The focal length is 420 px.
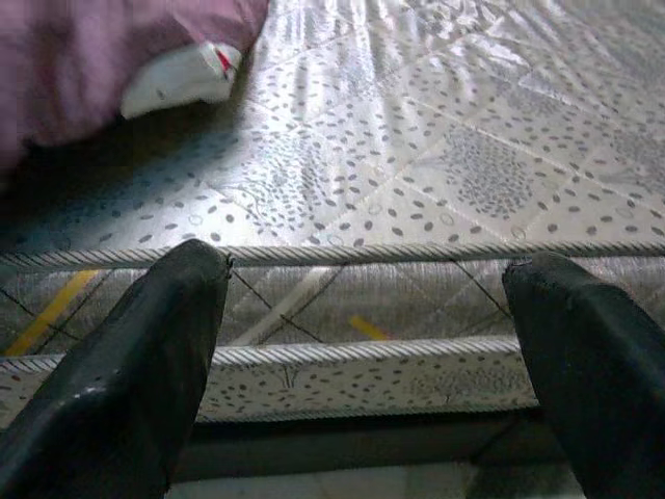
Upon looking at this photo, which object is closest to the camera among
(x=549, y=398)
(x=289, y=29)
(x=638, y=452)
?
(x=638, y=452)

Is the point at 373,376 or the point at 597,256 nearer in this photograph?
the point at 597,256

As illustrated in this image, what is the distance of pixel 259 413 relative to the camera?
37.6cm

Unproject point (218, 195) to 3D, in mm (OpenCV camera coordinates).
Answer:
(-84, -36, 305)

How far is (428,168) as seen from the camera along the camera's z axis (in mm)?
336

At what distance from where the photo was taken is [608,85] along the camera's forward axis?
0.436m

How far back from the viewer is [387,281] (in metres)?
0.277

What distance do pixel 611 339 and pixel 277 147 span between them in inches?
12.21

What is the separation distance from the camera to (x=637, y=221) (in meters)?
0.308

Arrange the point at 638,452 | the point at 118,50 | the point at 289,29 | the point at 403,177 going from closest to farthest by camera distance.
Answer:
the point at 638,452 → the point at 118,50 → the point at 403,177 → the point at 289,29

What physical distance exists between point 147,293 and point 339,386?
292 millimetres

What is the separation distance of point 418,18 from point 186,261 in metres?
0.550

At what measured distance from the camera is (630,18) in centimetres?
56.0

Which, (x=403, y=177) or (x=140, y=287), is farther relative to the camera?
(x=403, y=177)

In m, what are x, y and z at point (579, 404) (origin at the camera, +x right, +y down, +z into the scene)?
(0.042, 0.028, 0.074)

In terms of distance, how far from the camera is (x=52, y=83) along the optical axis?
10.08 inches

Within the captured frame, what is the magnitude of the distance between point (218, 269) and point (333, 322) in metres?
0.204

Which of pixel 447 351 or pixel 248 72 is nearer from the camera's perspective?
pixel 447 351

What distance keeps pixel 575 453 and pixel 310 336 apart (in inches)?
8.89

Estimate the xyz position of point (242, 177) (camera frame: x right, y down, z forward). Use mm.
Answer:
(-70, -52, 320)

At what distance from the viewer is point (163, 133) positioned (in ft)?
1.152

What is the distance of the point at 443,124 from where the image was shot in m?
0.378

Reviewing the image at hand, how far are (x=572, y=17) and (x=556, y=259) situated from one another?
61.0 centimetres
